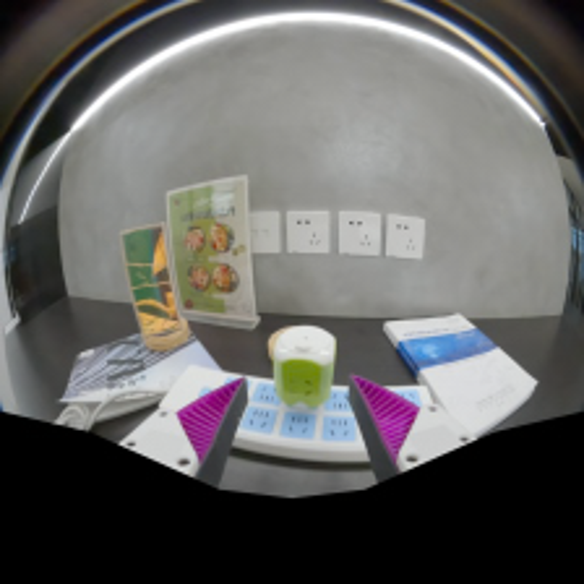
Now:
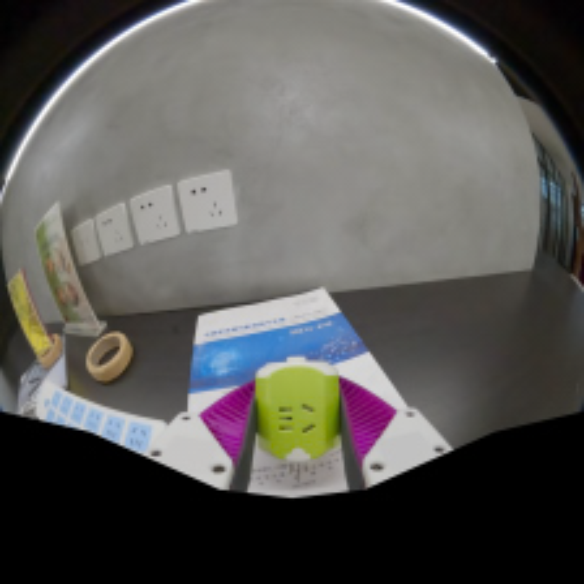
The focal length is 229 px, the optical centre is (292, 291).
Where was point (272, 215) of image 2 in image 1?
[441, 257]
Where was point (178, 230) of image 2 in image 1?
[379, 252]
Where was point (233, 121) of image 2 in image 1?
[429, 183]
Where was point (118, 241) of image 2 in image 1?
[313, 243]
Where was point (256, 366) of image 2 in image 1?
[450, 353]
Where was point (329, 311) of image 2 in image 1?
[469, 327]
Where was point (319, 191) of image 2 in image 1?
[467, 248]
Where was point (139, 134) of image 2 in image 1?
[354, 158]
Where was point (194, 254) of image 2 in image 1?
[383, 273]
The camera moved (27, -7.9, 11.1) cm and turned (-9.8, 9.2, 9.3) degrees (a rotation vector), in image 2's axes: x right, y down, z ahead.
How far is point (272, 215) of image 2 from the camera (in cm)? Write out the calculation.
Same point in image 1: (441, 257)
Lens distortion: too large to triangulate
Depth by eye: about 33.7 cm
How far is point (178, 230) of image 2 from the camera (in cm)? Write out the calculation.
Same point in image 1: (379, 252)
Lens distortion: too large to triangulate
Depth by eye: about 33.1 cm
